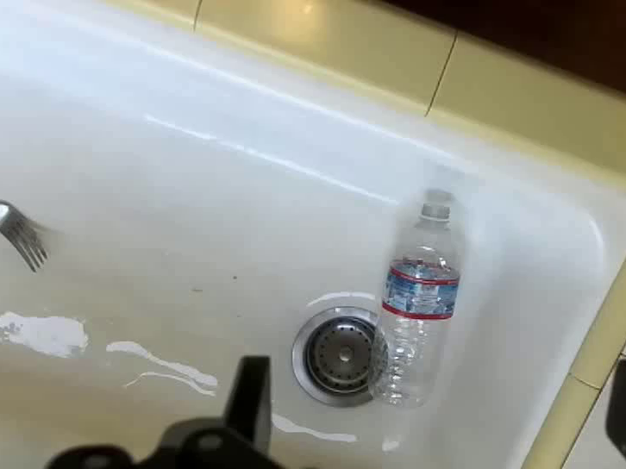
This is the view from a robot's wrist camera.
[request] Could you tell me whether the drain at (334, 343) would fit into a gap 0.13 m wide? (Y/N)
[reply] Y
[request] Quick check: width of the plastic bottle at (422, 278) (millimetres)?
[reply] 66 mm
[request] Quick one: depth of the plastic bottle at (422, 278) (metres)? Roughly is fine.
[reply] 0.57 m
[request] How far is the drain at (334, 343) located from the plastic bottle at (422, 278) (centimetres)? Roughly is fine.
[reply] 13 cm
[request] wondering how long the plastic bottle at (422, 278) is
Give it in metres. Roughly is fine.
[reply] 0.21 m
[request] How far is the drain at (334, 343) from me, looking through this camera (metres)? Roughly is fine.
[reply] 0.65 m
